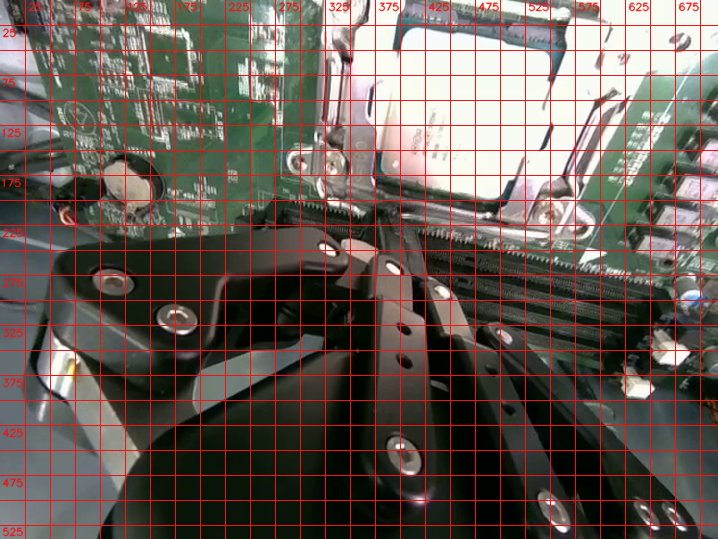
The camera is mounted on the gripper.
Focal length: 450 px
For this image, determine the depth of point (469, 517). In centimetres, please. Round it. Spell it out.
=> seven centimetres
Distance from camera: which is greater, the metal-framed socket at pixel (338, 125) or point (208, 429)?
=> the metal-framed socket at pixel (338, 125)
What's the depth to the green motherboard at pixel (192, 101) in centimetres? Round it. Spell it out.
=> fifteen centimetres
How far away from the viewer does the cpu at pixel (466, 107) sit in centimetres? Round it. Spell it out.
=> twelve centimetres
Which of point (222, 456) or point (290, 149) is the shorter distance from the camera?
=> point (222, 456)
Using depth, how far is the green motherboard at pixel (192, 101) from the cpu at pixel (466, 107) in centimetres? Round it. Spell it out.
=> nine centimetres
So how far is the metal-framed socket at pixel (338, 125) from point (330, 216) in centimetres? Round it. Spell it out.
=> four centimetres
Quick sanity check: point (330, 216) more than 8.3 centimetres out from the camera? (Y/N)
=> Y
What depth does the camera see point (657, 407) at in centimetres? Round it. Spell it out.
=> seventeen centimetres
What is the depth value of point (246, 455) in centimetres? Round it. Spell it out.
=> six centimetres
